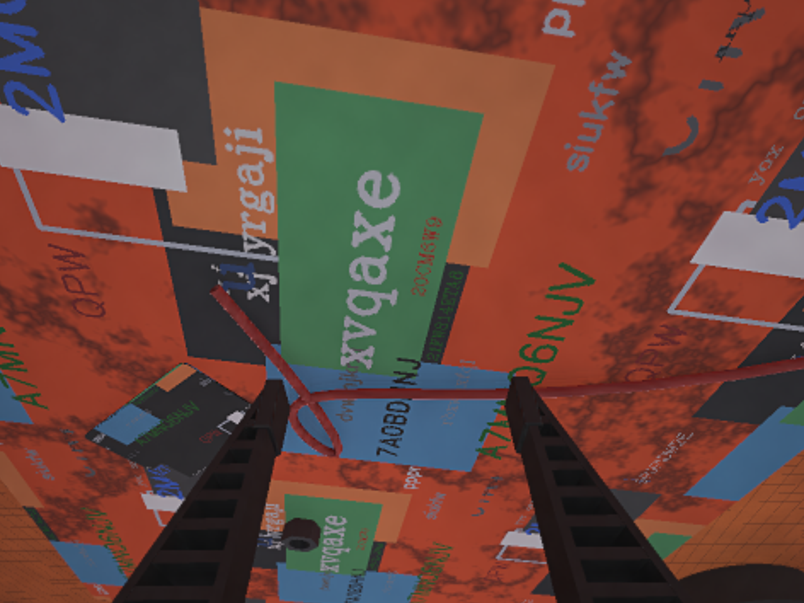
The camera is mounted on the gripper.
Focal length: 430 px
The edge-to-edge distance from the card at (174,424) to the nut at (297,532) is 6.4 cm.
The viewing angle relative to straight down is 39 degrees.
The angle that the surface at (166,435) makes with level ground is 0 degrees.
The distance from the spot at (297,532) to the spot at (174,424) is 10.1 cm.
